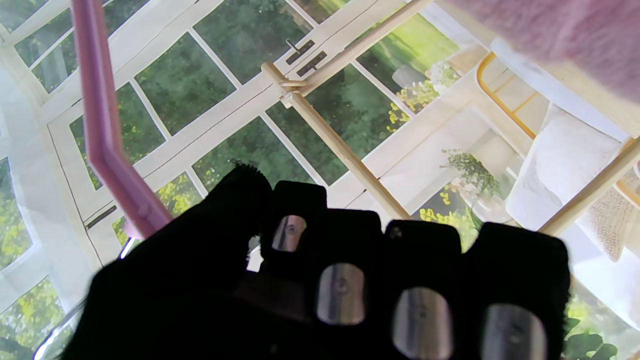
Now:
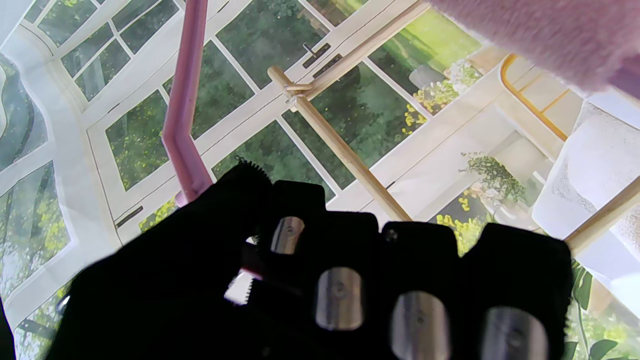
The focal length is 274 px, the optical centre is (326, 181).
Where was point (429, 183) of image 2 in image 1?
[413, 179]
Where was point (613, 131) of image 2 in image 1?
[575, 130]
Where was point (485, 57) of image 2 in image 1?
[463, 60]
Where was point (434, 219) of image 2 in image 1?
[417, 213]
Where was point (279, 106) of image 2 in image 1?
[262, 102]
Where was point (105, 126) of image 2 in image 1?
[69, 120]
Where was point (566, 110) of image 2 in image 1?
[534, 111]
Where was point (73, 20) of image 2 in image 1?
[28, 3]
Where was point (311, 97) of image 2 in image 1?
[305, 93]
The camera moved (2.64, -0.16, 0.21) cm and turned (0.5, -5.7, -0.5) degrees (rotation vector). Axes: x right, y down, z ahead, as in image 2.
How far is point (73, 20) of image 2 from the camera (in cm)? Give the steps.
Same point in image 1: (28, 3)
Lens distortion: too large to triangulate
Estimated depth: about 76.9 cm
